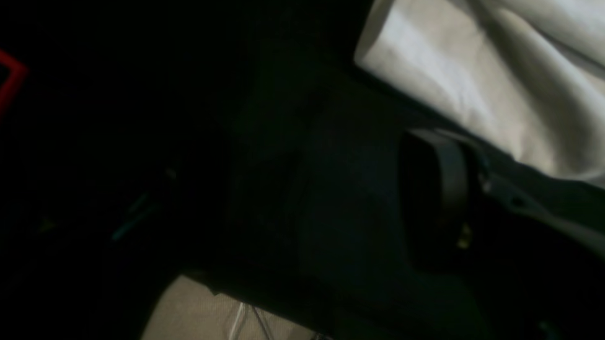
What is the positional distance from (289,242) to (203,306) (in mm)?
900

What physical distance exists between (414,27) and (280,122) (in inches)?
3.45

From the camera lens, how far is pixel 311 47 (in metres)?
0.176

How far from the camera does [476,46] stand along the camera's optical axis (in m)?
0.179

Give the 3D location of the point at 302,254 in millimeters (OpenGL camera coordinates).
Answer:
(0, -45, -181)

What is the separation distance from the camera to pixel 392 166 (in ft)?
0.586

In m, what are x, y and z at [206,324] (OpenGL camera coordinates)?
(-0.269, -0.437, -0.970)

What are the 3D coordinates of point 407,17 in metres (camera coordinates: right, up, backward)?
(0.056, 0.082, -0.176)

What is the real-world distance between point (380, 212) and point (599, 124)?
0.128 m

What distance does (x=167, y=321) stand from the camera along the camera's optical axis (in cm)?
96.5

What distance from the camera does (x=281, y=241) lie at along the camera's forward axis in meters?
0.181

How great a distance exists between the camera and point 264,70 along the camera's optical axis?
176mm

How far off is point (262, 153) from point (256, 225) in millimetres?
38

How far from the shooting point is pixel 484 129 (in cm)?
18.0

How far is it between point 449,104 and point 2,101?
0.224 metres

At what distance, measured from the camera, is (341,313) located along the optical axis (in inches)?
7.16

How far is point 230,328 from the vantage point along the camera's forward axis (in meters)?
0.972

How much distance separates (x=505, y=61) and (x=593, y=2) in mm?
64
